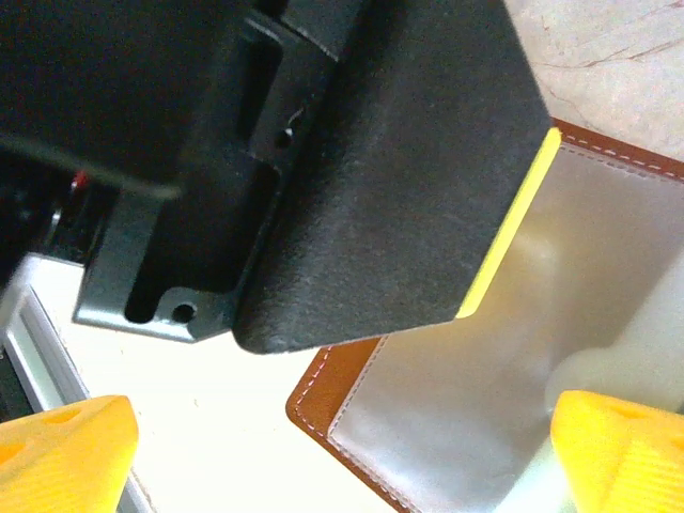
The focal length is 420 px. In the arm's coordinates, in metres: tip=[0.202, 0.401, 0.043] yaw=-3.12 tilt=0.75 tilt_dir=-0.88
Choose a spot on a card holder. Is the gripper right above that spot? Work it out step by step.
Card holder: at (321, 398)
Spot straight below the gripper: (400, 389)
Error right in the image ≈ -0.028 m
Error up in the image ≈ -0.005 m
Image right, in the arm's axes = (cos(yaw), sin(yaw)) = (cos(-3.12), sin(-3.12)) = (-1.000, -0.022)
Image up, in the arm's axes = (-sin(yaw), cos(yaw)) = (0.022, -1.000)
Move = error right · image right + error up · image up = -0.028 · (-1.000, -0.022) + (-0.005) · (0.022, -1.000) = (0.028, 0.006) m
Goal = tip + move = (0.202, 0.401) + (0.028, 0.006) = (0.230, 0.407) m
Distance to move = √(0.028² + 0.006²) = 0.029 m
Lined up (within 0.02 m)? 0.029 ≥ 0.02, so no
